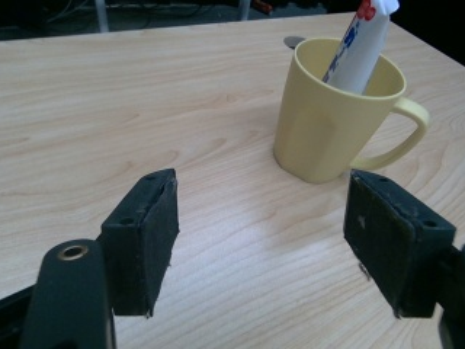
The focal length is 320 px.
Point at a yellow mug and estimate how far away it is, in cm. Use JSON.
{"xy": [332, 118], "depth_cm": 22.9}
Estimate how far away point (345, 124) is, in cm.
23.0
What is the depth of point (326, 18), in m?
0.558
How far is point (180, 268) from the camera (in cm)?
22.1
